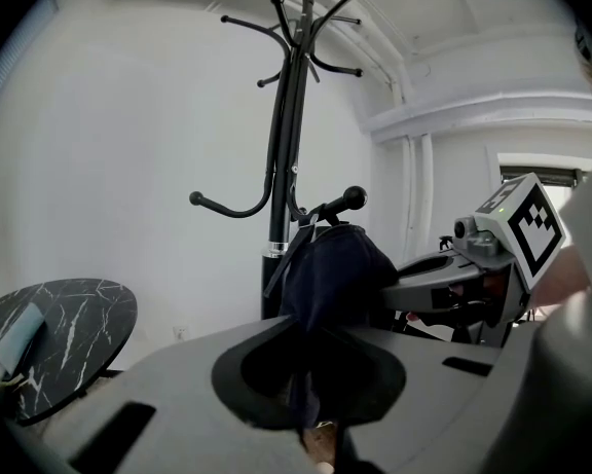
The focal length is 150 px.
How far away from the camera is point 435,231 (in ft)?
3.587

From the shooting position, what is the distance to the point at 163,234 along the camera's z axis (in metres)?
0.627

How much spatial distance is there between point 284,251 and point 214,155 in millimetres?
758

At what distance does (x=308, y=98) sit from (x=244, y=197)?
0.906 m

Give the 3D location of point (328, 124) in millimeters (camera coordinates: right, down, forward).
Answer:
(245, -878, 1046)

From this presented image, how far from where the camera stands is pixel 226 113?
0.691 m

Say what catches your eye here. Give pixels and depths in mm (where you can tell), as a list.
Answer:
- cloth [333,277]
- stand [285,132]: 210 mm

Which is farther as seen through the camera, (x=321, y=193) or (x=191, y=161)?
(x=321, y=193)

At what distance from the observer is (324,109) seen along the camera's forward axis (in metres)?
1.009

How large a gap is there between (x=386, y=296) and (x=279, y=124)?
269mm

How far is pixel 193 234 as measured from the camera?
2.308 ft

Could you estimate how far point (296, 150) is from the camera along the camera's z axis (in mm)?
213

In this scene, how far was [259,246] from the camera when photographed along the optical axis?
35.10 inches

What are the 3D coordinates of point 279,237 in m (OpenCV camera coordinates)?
(-0.026, 0.000, 0.235)

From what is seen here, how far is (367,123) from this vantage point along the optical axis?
122.6 centimetres

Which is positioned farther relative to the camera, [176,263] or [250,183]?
[250,183]

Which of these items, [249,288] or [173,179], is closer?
[173,179]

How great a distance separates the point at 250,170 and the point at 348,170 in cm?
82.6
